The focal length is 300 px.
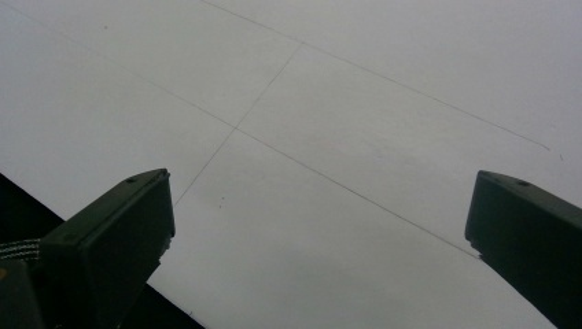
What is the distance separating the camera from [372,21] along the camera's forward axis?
247 mm

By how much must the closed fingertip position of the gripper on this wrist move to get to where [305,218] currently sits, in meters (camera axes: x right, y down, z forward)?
(0.000, 0.027, 0.070)

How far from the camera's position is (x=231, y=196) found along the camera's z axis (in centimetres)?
18.9

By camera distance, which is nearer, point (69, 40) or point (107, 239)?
point (107, 239)

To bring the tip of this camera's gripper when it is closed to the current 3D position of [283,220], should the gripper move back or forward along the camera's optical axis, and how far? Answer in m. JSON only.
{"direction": "forward", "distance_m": 0.070}

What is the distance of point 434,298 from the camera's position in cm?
16.3

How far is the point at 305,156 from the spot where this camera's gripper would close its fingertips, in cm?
8.7

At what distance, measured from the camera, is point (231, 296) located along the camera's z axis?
166mm

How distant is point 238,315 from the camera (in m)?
0.162

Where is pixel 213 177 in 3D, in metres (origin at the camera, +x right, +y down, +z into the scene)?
(-0.050, 0.009, 0.195)

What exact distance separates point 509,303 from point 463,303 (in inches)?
0.99

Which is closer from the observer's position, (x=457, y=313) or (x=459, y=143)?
(x=457, y=313)

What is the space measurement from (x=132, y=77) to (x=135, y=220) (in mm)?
196

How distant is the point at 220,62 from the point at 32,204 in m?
0.160

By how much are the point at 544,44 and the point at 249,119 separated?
23.7 centimetres

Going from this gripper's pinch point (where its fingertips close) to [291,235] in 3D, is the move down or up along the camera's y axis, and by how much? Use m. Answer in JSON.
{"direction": "down", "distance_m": 0.036}

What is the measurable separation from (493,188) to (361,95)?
5.87 inches

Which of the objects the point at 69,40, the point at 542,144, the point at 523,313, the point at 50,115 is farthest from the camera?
the point at 69,40

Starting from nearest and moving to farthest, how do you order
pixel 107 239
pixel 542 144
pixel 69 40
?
pixel 107 239
pixel 542 144
pixel 69 40

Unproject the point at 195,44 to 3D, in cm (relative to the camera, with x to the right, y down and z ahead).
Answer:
(-7.7, -9.8, 24.3)

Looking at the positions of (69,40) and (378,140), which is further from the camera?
(69,40)

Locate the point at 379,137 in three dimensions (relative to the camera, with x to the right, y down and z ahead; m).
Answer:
(0.061, -0.018, 0.203)

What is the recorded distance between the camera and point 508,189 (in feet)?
0.247

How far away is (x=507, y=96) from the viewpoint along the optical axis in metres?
0.214

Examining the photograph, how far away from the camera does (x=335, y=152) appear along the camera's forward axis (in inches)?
7.85

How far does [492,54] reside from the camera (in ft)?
0.755

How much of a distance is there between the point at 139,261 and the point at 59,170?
172 mm
